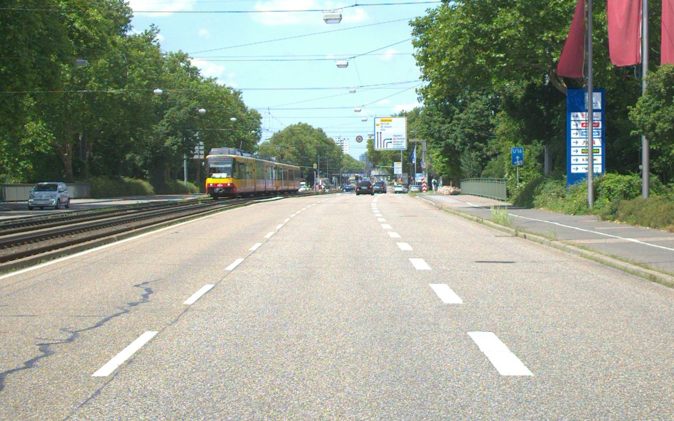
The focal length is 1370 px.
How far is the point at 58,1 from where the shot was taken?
7150 centimetres

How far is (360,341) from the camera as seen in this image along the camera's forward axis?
41.4 ft

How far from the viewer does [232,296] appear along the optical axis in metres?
17.1

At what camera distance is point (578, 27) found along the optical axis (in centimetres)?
5374

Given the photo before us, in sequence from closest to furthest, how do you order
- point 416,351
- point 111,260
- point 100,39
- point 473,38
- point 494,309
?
1. point 416,351
2. point 494,309
3. point 111,260
4. point 473,38
5. point 100,39

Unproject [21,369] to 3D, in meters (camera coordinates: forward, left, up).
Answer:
(10.69, 2.45, -1.23)

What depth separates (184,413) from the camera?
8699 millimetres

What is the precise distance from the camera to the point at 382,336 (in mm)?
12802

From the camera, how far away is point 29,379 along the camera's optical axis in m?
10.1

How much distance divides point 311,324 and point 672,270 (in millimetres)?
8284

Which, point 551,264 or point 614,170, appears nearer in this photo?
point 551,264

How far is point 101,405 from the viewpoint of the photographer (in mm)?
9006

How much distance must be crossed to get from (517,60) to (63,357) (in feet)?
150

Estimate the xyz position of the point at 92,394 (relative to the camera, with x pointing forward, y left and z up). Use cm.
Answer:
(942, 167, -125)

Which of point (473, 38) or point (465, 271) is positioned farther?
point (473, 38)

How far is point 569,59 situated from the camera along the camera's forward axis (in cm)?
5409

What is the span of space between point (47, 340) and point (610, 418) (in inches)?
233

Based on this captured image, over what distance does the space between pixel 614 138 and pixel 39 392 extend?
1858 inches

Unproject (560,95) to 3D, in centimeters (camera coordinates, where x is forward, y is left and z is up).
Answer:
(6295, -1028, 525)

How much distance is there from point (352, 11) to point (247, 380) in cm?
3973

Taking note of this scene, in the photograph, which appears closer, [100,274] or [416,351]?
[416,351]

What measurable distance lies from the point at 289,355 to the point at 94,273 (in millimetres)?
9825

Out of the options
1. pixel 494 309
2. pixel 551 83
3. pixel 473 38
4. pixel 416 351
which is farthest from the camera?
pixel 551 83
